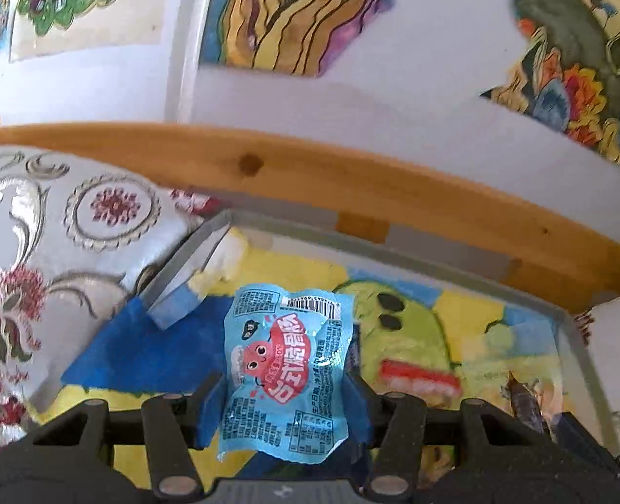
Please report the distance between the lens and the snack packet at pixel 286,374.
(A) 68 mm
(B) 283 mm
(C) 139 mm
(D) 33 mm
(C) 139 mm
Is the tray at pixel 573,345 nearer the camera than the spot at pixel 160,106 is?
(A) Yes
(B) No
(A) Yes
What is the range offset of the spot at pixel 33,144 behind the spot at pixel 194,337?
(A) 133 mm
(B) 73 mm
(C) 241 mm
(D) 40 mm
(B) 73 mm
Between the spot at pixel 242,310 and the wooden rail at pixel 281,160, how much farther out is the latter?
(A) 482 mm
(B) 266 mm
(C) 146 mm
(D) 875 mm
(C) 146 mm
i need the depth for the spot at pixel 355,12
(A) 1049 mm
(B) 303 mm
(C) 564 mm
(B) 303 mm
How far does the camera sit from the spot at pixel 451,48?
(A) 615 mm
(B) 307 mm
(B) 307 mm
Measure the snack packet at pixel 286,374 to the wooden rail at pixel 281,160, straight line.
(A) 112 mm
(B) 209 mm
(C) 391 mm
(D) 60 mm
(B) 209 mm
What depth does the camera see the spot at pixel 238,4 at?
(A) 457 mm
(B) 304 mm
(B) 304 mm
